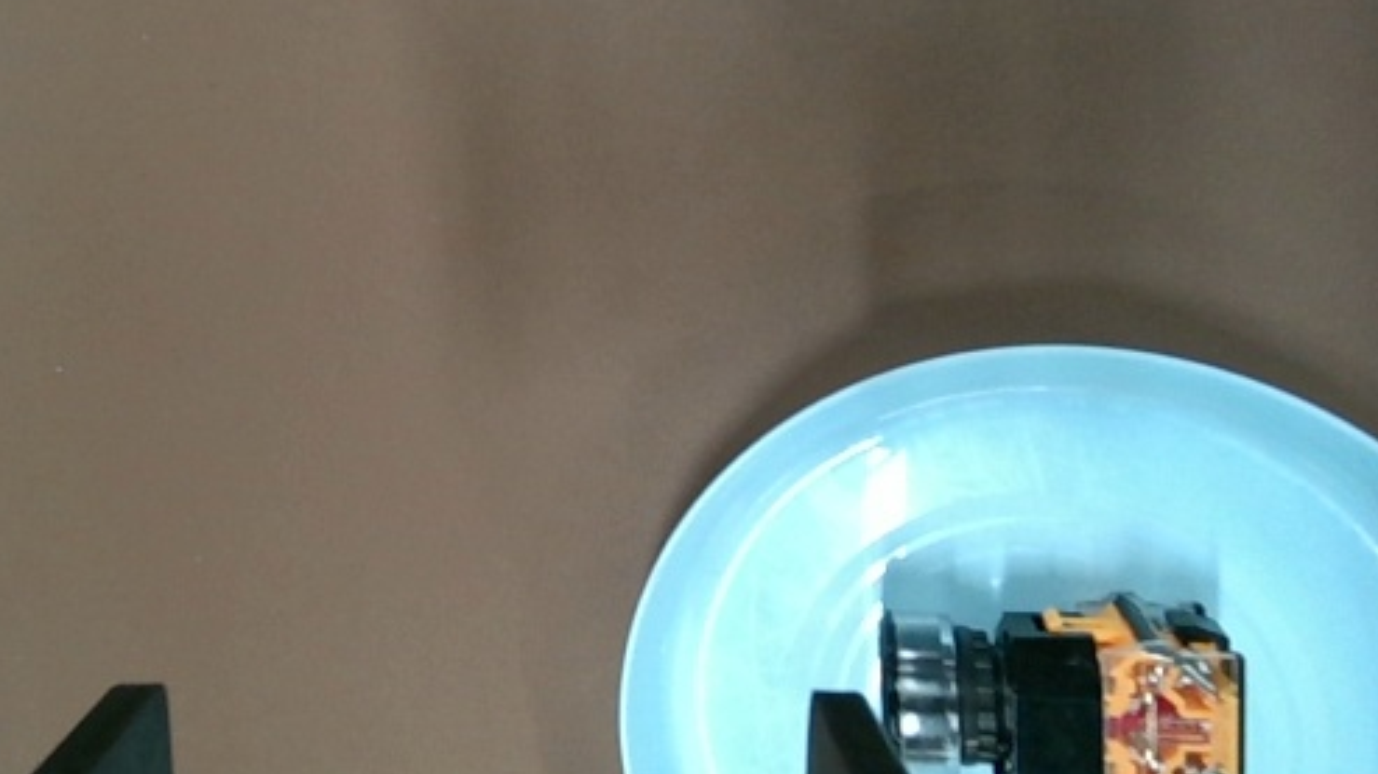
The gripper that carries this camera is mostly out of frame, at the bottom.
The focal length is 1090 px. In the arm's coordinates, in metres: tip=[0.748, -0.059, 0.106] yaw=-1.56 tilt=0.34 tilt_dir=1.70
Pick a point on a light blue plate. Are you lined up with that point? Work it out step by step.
Light blue plate: pixel (770, 579)
Where the gripper would land: (662, 540)
Offset right in the image ≈ 0.027 m
Offset up in the image ≈ -0.006 m
Image right, in the arm's axes = (cos(yaw), sin(yaw)) = (cos(-1.56), sin(-1.56)) = (0.011, -1.000)
Image up, in the arm's axes = (-sin(yaw), cos(yaw)) = (1.000, 0.011)
Move = offset right × image right + offset up × image up = 0.027 × (0.011, -1.000) + (-0.006) × (1.000, 0.011) = (-0.006, -0.027) m
Goal = tip + move = (0.748, -0.059) + (-0.006, -0.027) = (0.742, -0.086) m
Distance to move = √((-0.006)² + (-0.027)²) = 0.028 m
Lined up (within 0.02 m)? 0.028 ≥ 0.02, so no
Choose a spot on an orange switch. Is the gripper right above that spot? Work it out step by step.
Orange switch: pixel (1066, 708)
Where the gripper would land: (662, 540)
Offset right in the image ≈ 0.089 m
Offset up in the image ≈ -0.019 m
Image right, in the arm's axes = (cos(yaw), sin(yaw)) = (cos(-1.56), sin(-1.56)) = (0.011, -1.000)
Image up, in the arm's axes = (-sin(yaw), cos(yaw)) = (1.000, 0.011)
Move = offset right × image right + offset up × image up = 0.089 × (0.011, -1.000) + (-0.019) × (1.000, 0.011) = (-0.018, -0.089) m
Goal = tip + move = (0.748, -0.059) + (-0.018, -0.089) = (0.730, -0.148) m
Distance to move = √((-0.018)² + (-0.089)²) = 0.091 m
Lined up (within 0.02 m)? 0.091 ≥ 0.02, so no
